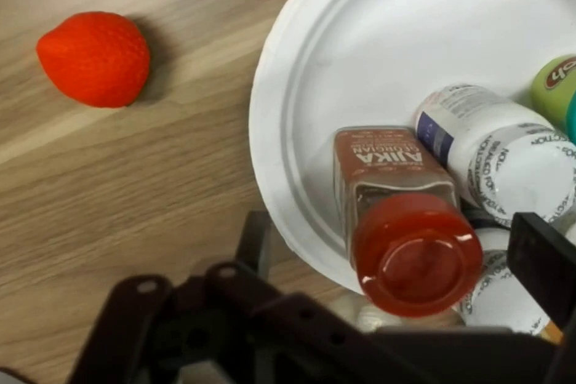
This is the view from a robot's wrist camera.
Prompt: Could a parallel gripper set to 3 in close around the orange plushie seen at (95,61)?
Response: yes

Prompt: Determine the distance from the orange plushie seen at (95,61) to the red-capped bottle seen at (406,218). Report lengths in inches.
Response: Roughly 5.7 in in a straight line.

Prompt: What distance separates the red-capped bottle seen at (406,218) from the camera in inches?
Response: The camera is 5.8 in from the red-capped bottle seen at (406,218).

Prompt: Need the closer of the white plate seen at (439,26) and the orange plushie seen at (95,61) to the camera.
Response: The orange plushie is closer.

